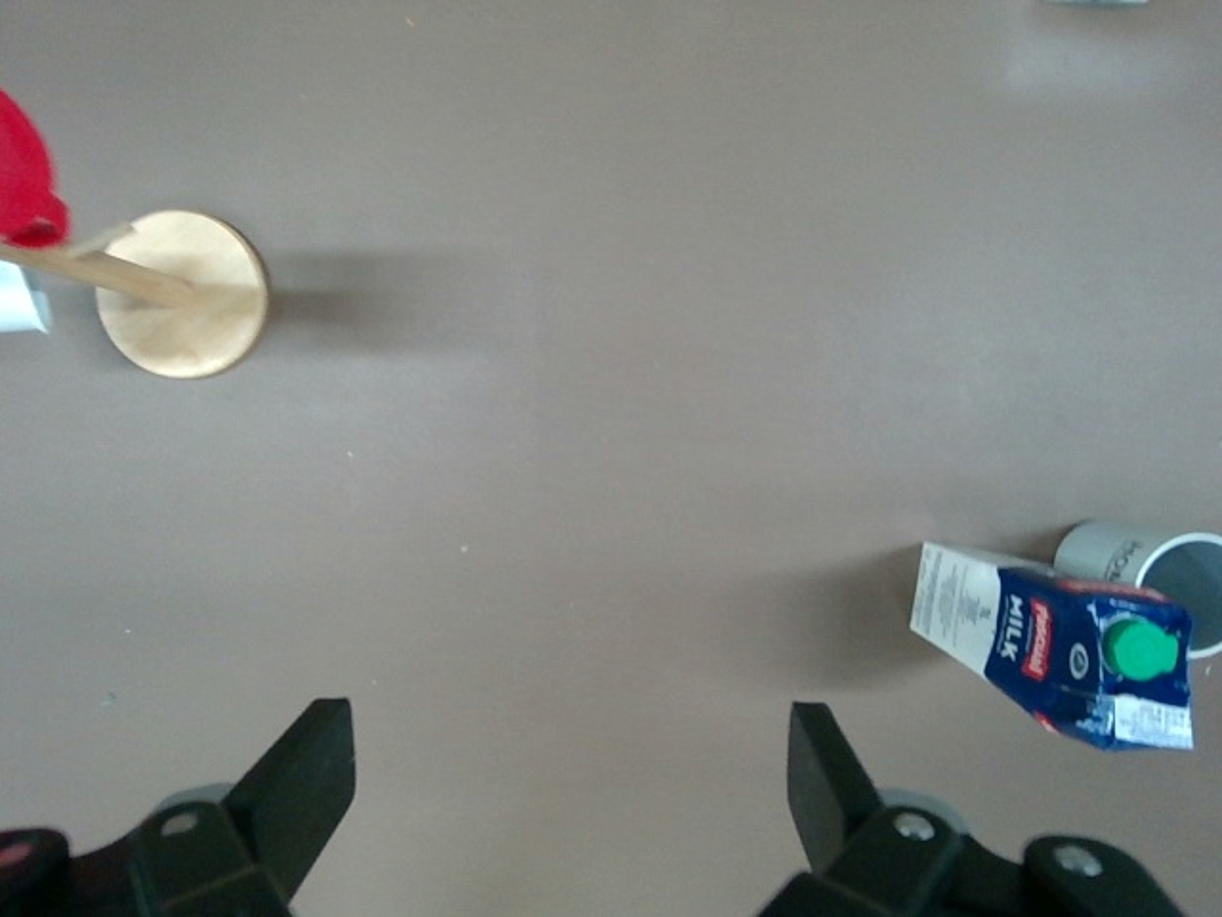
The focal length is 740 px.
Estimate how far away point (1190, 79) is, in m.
0.565
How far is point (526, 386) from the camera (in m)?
0.572
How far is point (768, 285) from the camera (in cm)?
57.0
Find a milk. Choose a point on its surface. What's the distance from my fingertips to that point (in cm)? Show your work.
Where the fingertips would meet: at (570, 746), depth ≈ 16.4 cm
Milk: at (1060, 650), depth ≈ 41.2 cm
Forward = object depth - fingertip depth = 41.2 - 16.4 = 24.8 cm
Right of the fingertips ≈ 26.0 cm
Down from the fingertips ≈ 4.1 cm
Straight-line distance = sqrt(forward^2 + right^2 + down^2) = sqrt(24.8^2 + 26.0^2 + 4.1^2) = 36.2 cm
